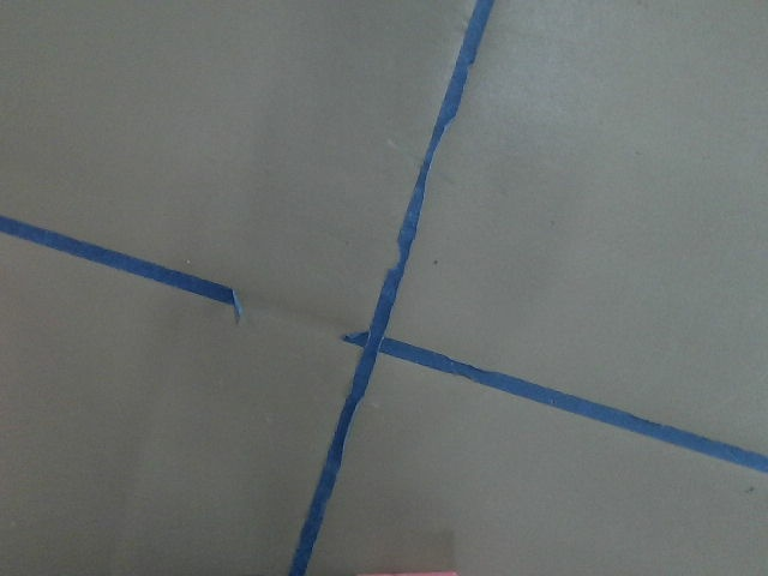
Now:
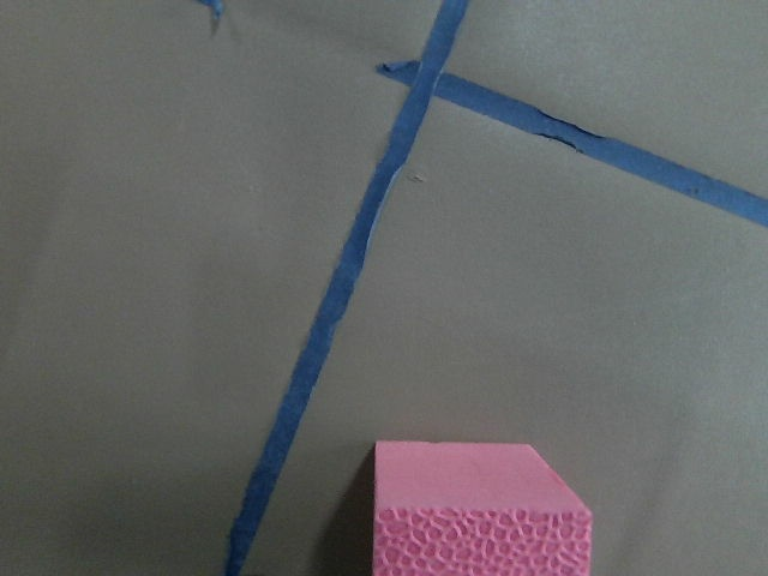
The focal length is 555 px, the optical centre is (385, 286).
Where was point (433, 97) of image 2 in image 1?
[379, 353]
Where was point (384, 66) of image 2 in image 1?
[346, 336]
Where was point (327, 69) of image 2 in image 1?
[310, 340]
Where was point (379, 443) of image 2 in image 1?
[359, 574]
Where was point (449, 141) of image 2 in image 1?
[390, 380]
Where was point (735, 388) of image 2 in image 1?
[588, 528]
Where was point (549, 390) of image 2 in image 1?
[466, 536]
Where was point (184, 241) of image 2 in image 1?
[227, 455]
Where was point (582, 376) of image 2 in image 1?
[487, 526]
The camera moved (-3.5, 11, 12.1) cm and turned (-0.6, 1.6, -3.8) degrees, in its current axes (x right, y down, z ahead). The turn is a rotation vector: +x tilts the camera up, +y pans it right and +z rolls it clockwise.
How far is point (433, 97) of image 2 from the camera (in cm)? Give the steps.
Same point in image 1: (379, 353)
Lens distortion: small
Corrected for the turn = (379, 353) rotated by (0.6, -1.6, 3.8) degrees = (359, 346)
Parallax in y = 346 - 97 = 249 px
Pixels from centre = 346 - 286 = 60 px
Depth = (focal length * move down - pixels from centre * move ahead) / parallax = (555 * 11 - 60 * 12.1) / 249 = (6105 - 726) / 249 = 5379 / 249 = 21.6 cm
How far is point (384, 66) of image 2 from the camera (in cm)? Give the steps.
Same point in image 1: (346, 336)
Lens distortion: small
Corrected for the turn = (346, 336) rotated by (0.6, -1.6, 3.8) degrees = (327, 327)
Parallax in y = 327 - 66 = 261 px
Pixels from centre = 327 - 286 = 41 px
Depth = (focal length * move down - pixels from centre * move ahead) / parallax = (555 * 11 - 41 * 12.1) / 261 = (6105 - 496.1) / 261 = 5608.9 / 261 = 21.5 cm
